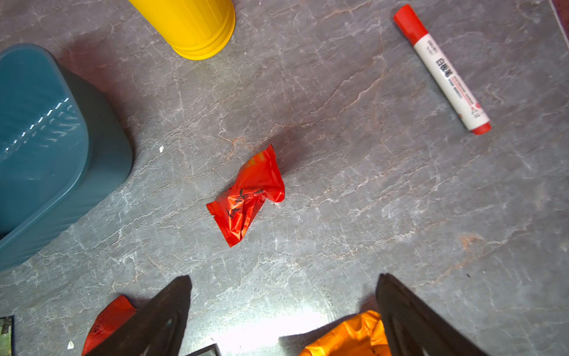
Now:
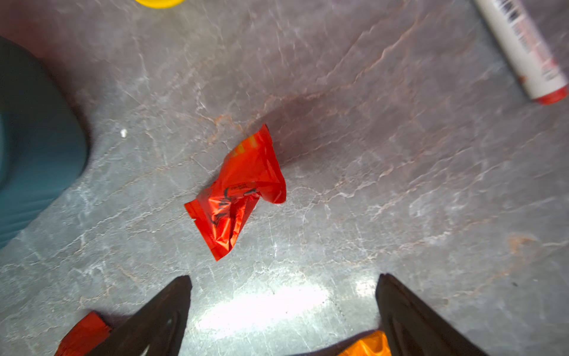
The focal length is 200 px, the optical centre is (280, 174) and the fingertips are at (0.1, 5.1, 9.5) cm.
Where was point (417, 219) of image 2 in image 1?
[388, 220]
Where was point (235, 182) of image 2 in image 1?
[248, 185]
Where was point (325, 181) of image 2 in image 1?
[316, 189]
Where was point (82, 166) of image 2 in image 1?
[127, 174]
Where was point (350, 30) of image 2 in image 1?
[335, 79]
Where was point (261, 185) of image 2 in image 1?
[267, 188]
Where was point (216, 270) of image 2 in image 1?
[227, 260]
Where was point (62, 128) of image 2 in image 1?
[116, 145]
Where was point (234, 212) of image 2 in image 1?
[245, 210]
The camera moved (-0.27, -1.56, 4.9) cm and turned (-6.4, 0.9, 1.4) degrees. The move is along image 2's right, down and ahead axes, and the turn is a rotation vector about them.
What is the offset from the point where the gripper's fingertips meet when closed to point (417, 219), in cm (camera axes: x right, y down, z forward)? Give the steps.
Match in image 1: (388, 220)
Lens distortion: small
With the camera's turn undone = (388, 220) rotated by (6.4, -0.9, -1.4) degrees = (383, 194)
Disparity in x = 383 - 417 = -34 px
Pixels from centre = 383 - 280 = 103 px
Depth = (focal length × move right - pixels from centre × move ahead) / disparity = (200 × (-0.27) - 103 × 4.9) / (-34) = (-54 - 504.7) / (-34) = -558.7 / (-34) = 16.4 cm
Right of the camera ≈ 11.3 cm
Down from the camera ≈ 3.4 cm
Offset = (right, down, depth) - fingertips = (11.3, 3.4, 16.4) - (0.1, 5.1, 9.5) = (11.2, -1.7, 6.9) cm
Would the fingertips close on that exact spot? no
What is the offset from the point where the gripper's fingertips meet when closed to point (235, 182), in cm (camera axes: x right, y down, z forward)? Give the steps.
Match in image 1: (248, 185)
Lens distortion: small
With the camera's turn undone = (248, 185) rotated by (6.4, -0.9, -1.4) degrees = (245, 163)
Disparity in y = 163 - 182 = -19 px
Pixels from centre = 163 - 174 = -11 px
Depth = (focal length × move down - pixels from centre × move ahead) / disparity = (200 × (-1.56) - (-11) × 4.9) / (-19) = (-312 - (-53.9)) / (-19) = -258.1 / (-19) = 13.6 cm
Right of the camera = (x - centre x) × depth / focal length = (235 - 280) × 13.6 / 200 = -3.1 cm
Down from the camera = (y - centre y) × depth / focal length = (182 - 174) × 13.6 / 200 = 0.5 cm
Offset = (right, down, depth) - fingertips = (-3.1, 0.5, 13.6) - (0.1, 5.1, 9.5) = (-3.2, -4.6, 4.1) cm
Would the fingertips close on that exact spot? no
